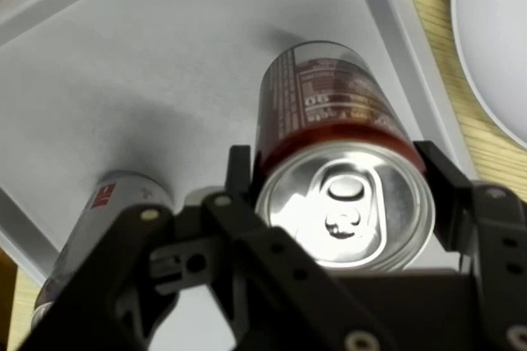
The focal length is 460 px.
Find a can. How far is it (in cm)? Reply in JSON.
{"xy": [345, 195], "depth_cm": 14.3}
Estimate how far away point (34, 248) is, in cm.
32.6
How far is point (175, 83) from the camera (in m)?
0.278
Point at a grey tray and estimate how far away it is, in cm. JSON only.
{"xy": [93, 79], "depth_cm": 27.8}
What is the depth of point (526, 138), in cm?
27.7
